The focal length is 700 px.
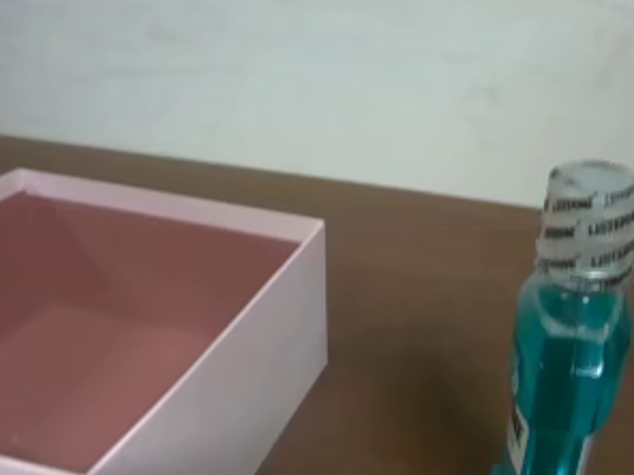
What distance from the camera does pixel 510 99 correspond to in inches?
22.69

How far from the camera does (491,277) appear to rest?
50.2 centimetres

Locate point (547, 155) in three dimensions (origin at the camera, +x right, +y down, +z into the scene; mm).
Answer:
(200, -72, 585)

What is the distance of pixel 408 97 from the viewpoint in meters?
0.608

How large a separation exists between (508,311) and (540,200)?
182mm

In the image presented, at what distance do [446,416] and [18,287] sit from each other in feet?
0.879

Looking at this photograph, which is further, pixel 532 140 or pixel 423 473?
pixel 532 140

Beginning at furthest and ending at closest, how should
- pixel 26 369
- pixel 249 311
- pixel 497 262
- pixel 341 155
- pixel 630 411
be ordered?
pixel 341 155, pixel 497 262, pixel 26 369, pixel 630 411, pixel 249 311

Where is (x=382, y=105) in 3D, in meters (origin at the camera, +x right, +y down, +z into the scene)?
(0.060, -0.116, 0.619)

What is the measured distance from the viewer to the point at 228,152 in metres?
0.695

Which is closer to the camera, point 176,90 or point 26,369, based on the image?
point 26,369

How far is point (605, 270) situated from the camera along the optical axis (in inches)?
7.78

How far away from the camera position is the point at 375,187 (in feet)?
2.145

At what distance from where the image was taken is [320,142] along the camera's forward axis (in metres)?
0.657

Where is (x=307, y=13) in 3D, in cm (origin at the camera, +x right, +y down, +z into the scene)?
(-0.6, -19.0, 60.8)

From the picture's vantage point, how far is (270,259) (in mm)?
389

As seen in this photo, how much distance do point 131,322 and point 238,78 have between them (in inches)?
11.31

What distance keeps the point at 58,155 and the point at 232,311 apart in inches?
15.12

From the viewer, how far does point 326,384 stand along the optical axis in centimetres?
39.8

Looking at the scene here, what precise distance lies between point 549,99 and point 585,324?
0.407 metres

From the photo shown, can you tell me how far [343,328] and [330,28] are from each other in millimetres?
285

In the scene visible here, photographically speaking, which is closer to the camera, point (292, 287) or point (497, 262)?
point (292, 287)

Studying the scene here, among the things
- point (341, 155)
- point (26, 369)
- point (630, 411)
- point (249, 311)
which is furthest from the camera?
point (341, 155)
